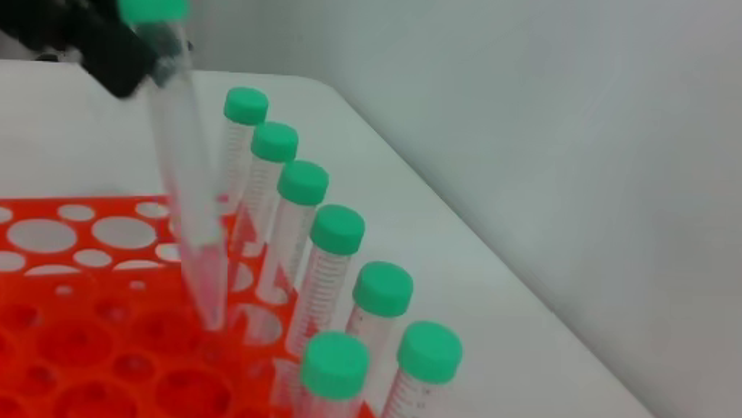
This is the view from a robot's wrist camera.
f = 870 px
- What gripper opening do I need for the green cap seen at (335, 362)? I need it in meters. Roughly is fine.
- 0.02 meters
